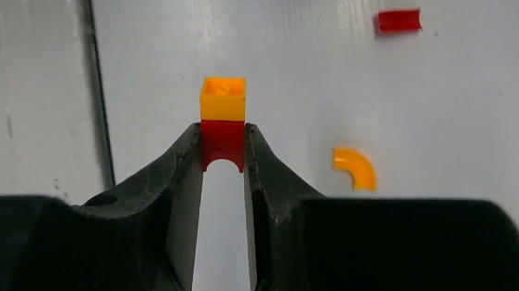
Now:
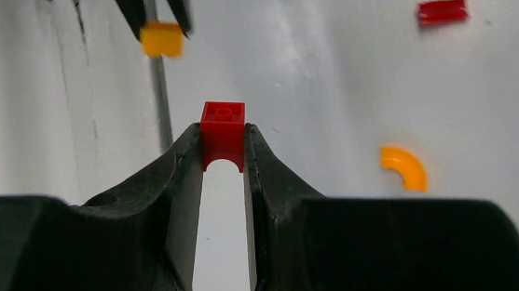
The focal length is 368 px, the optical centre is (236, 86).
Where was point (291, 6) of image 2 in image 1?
[248, 0]
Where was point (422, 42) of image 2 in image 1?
[378, 49]
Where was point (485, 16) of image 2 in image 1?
[433, 27]
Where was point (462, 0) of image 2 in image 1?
[417, 12]
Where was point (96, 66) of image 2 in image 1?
[10, 49]
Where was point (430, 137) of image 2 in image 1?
[378, 139]
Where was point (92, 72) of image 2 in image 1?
[5, 57]
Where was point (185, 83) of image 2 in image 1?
[126, 75]
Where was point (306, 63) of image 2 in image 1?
[262, 61]
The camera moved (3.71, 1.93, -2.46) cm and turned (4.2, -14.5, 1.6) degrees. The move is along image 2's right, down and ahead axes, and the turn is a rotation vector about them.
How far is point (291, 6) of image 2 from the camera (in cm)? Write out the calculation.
Same point in image 1: (248, 0)
Lens distortion: small
Without the rotation = (248, 0) rotated by (-4.2, 14.5, -1.6) degrees = (341, 24)
Disparity in x = 341 - 291 = 50 px
Pixels from centre = 341 - 236 = 105 px
Depth = (focal length * move right - pixels from centre * move ahead) / disparity = (368 * 3.71 - 105 * (-2.46)) / 50 = (1365.28 - (-258.3)) / 50 = 1623.58 / 50 = 32.5 cm
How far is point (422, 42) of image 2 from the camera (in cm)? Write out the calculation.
Same point in image 1: (378, 49)
Lens distortion: small
Without the rotation = (378, 49) rotated by (-4.2, 14.5, -1.6) degrees = (497, 67)
Disparity in x = 497 - 422 = 75 px
Pixels from centre = 497 - 236 = 261 px
Depth = (focal length * move right - pixels from centre * move ahead) / disparity = (368 * 3.71 - 261 * (-2.46)) / 75 = (1365.28 - (-642.06)) / 75 = 2007.34 / 75 = 26.8 cm
